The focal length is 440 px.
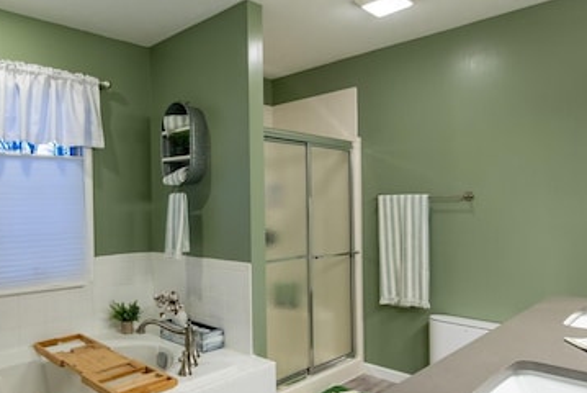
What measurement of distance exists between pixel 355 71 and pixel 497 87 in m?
1.03

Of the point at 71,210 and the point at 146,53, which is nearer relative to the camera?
the point at 71,210

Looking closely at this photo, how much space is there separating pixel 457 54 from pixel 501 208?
1051 mm

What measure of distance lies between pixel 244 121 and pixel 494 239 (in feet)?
5.80

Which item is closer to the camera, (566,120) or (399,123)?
(566,120)

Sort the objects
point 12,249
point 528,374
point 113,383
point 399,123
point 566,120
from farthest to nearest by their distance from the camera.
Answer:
point 399,123, point 566,120, point 12,249, point 113,383, point 528,374

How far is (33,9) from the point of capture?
93.7 inches

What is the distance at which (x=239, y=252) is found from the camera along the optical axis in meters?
2.58

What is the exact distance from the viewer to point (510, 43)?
3024mm

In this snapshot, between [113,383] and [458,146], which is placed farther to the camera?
[458,146]

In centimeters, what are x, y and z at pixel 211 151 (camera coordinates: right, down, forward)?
(-53, -28, 273)

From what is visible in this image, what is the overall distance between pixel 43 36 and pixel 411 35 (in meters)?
2.46

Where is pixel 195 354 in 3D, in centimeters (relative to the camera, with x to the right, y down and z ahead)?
(-54, 86, 228)

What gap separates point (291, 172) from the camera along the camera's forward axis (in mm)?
3145

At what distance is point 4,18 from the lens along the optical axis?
2.36 m

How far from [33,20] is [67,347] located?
6.60ft

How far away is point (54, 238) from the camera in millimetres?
2550

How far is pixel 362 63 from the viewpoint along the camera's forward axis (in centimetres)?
363

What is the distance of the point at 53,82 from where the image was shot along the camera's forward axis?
2.52m

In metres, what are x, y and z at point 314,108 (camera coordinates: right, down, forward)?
(0.14, -0.74, 3.89)

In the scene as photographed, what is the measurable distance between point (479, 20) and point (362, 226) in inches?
62.3

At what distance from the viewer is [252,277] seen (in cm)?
253

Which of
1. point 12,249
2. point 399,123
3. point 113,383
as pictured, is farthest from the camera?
point 399,123
